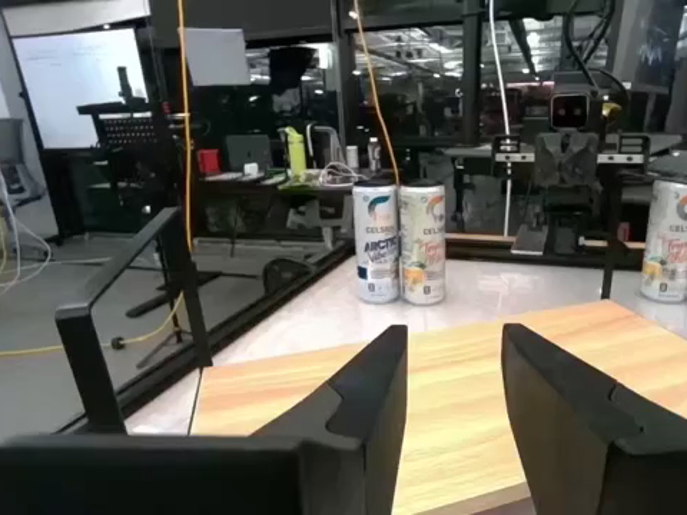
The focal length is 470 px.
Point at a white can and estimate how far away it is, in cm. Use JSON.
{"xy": [371, 192], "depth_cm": 57.3}
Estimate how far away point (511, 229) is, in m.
0.982
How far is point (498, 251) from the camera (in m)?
0.800
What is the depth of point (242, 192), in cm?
230.4
